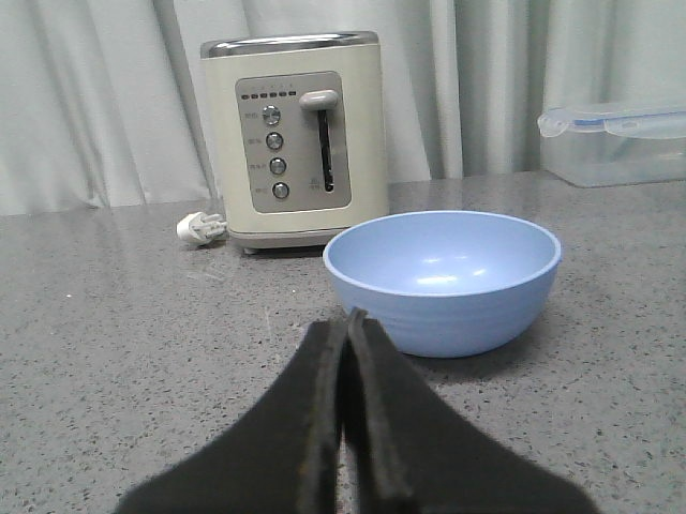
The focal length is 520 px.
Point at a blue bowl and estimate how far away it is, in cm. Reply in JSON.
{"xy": [453, 283], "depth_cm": 35.5}
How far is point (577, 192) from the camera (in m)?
0.576
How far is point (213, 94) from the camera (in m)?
0.420
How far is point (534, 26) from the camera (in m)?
0.664
